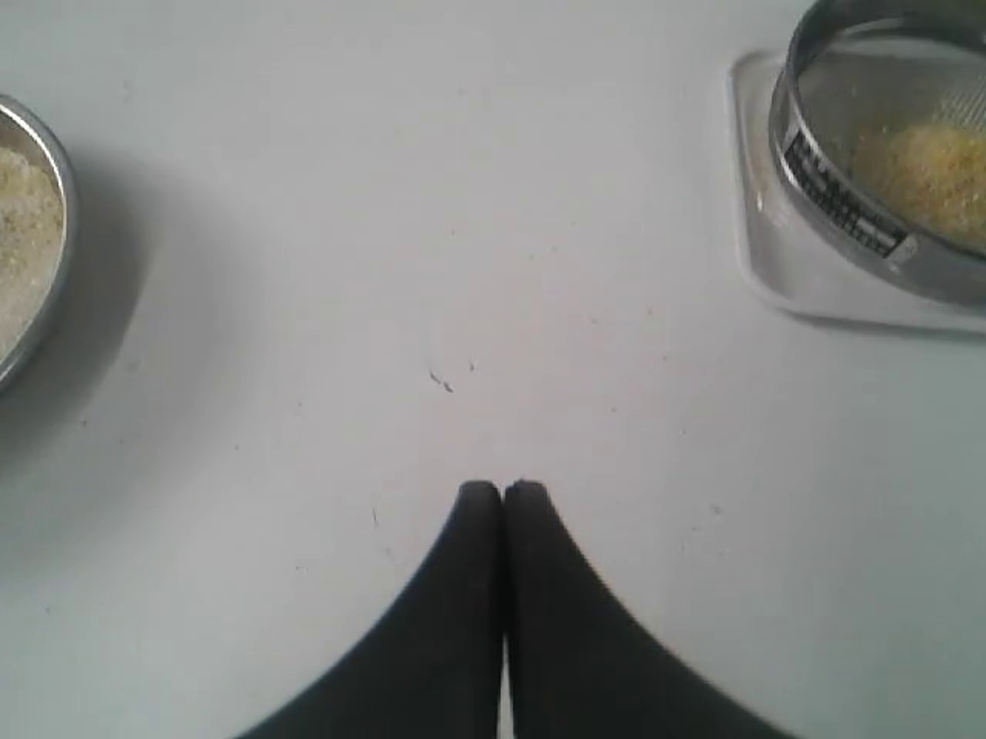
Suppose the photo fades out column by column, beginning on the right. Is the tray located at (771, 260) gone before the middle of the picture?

yes

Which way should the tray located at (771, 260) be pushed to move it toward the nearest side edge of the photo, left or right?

right

